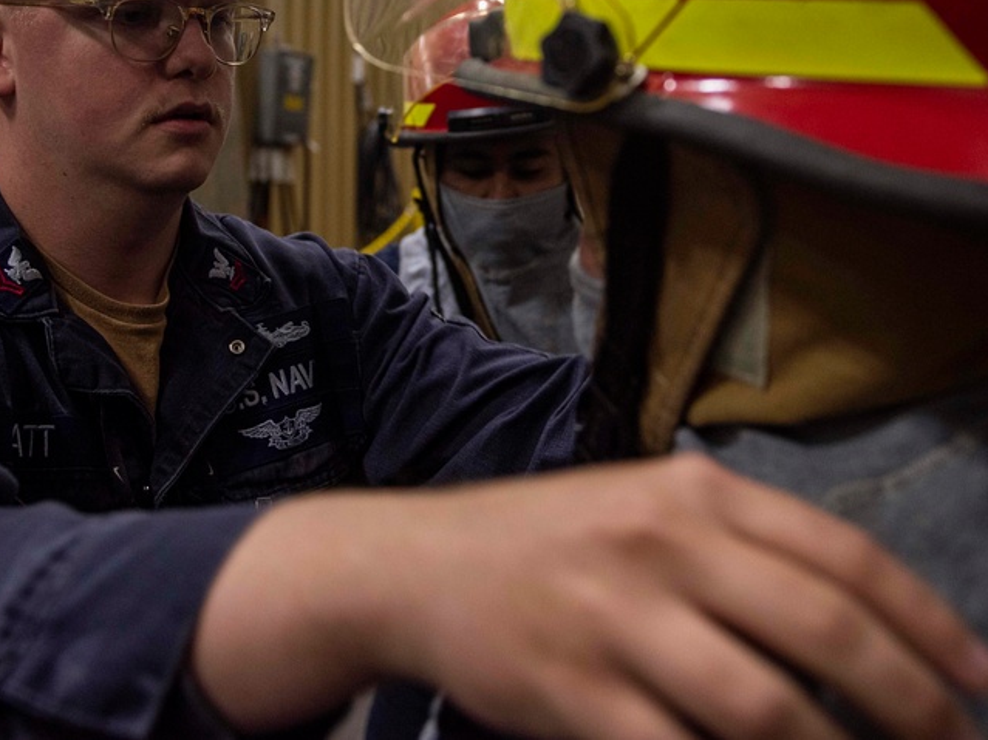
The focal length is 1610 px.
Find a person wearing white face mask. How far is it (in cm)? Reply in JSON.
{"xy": [490, 204], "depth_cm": 149.7}
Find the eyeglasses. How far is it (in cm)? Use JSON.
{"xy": [167, 23], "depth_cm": 112.9}
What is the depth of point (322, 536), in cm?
66.0
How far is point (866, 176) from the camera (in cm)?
67.4
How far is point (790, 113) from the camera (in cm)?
70.0
